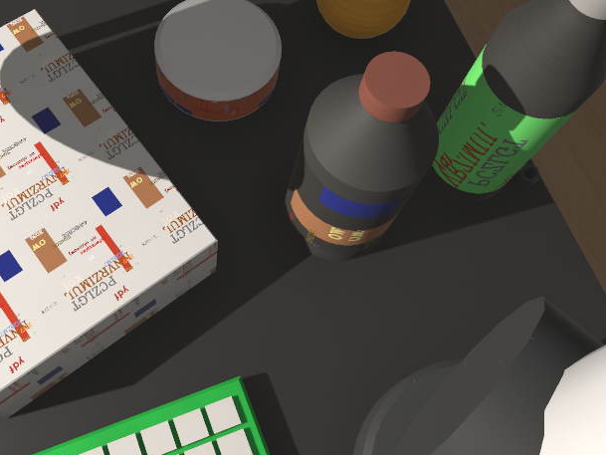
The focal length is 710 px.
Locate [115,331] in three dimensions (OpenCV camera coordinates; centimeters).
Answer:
(-10.7, 6.0, 40.0)

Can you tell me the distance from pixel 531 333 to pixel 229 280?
0.215 meters

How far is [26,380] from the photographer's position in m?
0.362

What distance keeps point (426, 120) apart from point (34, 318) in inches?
8.85

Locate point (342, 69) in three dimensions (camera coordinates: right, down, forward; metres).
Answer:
(0.028, -0.114, 0.510)

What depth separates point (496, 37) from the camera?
372mm

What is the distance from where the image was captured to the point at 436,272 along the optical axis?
0.464 m

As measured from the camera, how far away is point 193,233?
1.279 feet

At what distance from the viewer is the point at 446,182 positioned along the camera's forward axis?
47.2 centimetres

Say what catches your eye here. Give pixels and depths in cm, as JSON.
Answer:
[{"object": "can", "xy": [217, 57], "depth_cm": 45.9}, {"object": "bottle", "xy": [530, 81], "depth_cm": 36.0}, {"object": "box", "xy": [16, 210], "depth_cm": 38.0}]

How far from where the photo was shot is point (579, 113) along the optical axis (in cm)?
138.6

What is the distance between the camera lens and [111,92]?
47.9cm

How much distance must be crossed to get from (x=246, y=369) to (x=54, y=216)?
0.474 feet

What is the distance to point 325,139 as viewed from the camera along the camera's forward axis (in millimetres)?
352
